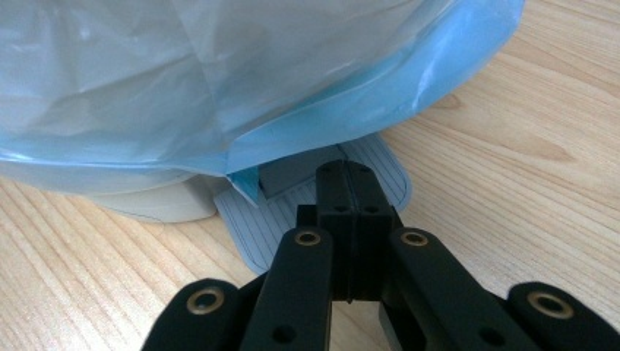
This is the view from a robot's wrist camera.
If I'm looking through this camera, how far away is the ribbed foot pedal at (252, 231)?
10.0 centimetres
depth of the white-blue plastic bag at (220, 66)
6.0 centimetres
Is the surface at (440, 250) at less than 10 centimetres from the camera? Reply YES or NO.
YES
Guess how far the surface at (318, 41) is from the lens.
6.4 centimetres
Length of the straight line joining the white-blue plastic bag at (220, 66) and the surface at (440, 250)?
5.9 centimetres
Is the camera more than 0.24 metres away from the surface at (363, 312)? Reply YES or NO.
NO
